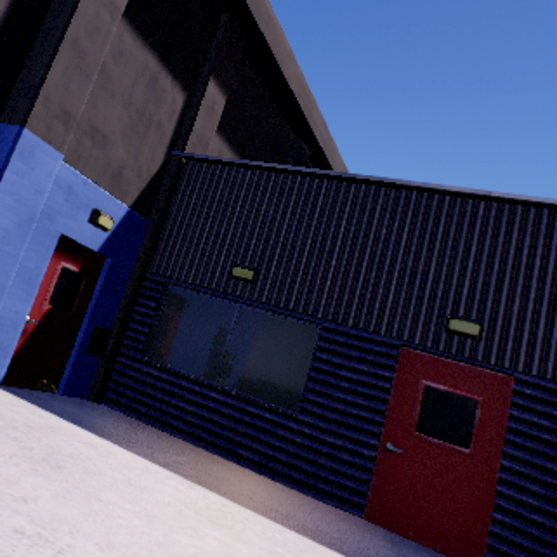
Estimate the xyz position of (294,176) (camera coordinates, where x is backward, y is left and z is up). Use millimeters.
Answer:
(-10326, -246, 1929)

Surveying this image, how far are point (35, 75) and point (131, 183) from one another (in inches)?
120

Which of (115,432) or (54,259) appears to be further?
(54,259)

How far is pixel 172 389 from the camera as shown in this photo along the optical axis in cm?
997

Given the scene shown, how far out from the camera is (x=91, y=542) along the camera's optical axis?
3877mm

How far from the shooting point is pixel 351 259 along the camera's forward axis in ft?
31.6

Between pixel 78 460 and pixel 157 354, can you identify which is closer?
pixel 78 460

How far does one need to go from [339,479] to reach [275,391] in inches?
61.8

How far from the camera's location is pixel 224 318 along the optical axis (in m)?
10.2

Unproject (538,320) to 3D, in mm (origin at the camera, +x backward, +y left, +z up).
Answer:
(-8706, -3518, -487)

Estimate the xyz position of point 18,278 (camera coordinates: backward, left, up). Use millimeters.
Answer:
(-7874, 3906, -12)

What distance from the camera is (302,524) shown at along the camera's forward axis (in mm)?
6945

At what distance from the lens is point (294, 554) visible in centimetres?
560

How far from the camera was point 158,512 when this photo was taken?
5155 mm

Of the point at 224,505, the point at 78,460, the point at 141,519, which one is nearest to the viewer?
the point at 141,519

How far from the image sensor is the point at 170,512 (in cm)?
531

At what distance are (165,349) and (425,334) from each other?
4455 millimetres

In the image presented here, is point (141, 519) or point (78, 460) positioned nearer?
point (141, 519)

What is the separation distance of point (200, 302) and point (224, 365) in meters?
1.23

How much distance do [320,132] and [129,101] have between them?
8.65 metres

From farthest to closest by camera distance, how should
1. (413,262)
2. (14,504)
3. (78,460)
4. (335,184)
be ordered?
(335,184) → (413,262) → (78,460) → (14,504)

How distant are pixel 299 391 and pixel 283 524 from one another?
3.05 m

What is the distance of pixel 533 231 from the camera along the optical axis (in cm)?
899
